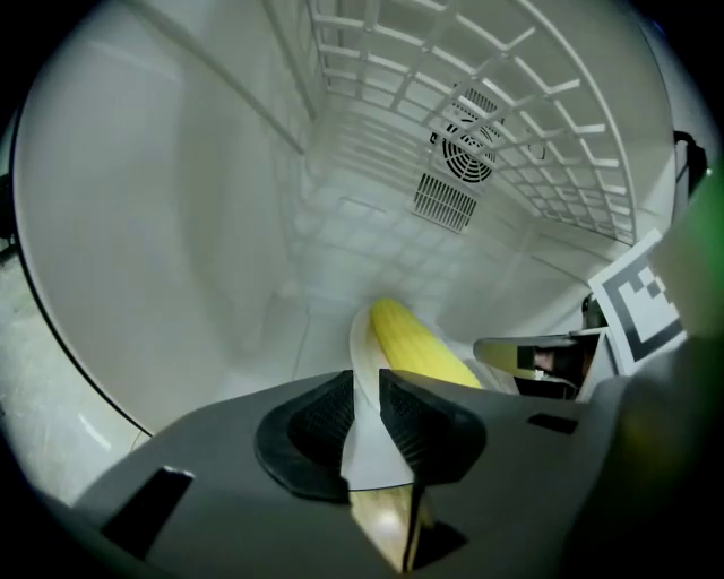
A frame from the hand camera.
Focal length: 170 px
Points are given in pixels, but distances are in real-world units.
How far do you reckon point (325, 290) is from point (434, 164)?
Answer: 21.4 centimetres
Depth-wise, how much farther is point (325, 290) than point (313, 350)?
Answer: 7.5 centimetres
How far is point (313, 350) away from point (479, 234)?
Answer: 26.5 centimetres
